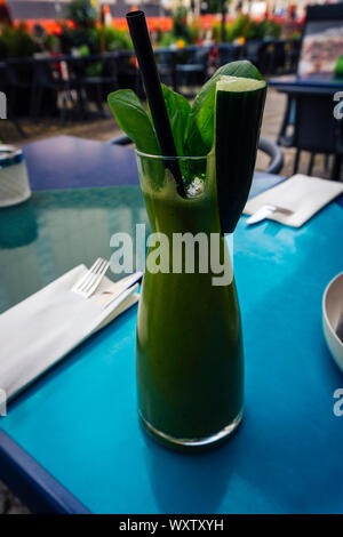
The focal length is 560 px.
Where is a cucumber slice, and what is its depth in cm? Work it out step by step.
Location: (236, 143)
Opposite edges: (229, 232), (241, 78)
Size in the image = √((241 − 229)² + (232 − 78)²) = 154 px
Real size ≈ 9.9 cm
Depth = focal length × real size / size in the image = 560 × 9.9 / 154 = 36.0 cm
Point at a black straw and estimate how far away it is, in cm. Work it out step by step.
Location: (153, 91)
Opposite edges: (133, 11), (183, 197)
Size in the image = √((183 − 133)² + (197 − 11)²) = 193 px
Real size ≈ 12.4 cm
Depth = focal length × real size / size in the image = 560 × 12.4 / 193 = 36.0 cm
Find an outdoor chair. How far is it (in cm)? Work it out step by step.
Location: (263, 146)
Opposite edges: (105, 142), (281, 155)
Size in the image = √((281 − 105)² + (155 − 142)²) = 176 px
Real size ≈ 44.0 cm
Depth = focal length × real size / size in the image = 560 × 44.0 / 176 = 140.0 cm
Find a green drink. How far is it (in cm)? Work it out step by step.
Location: (198, 281)
Opposite edges: (184, 446), (225, 65)
Size in the image = √((225 − 184)² + (446 − 65)²) = 383 px
Real size ≈ 27.4 cm
Depth = focal length × real size / size in the image = 560 × 27.4 / 383 = 40.1 cm
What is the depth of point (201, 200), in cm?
38.0
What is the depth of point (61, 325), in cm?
58.6
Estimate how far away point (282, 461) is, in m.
0.435
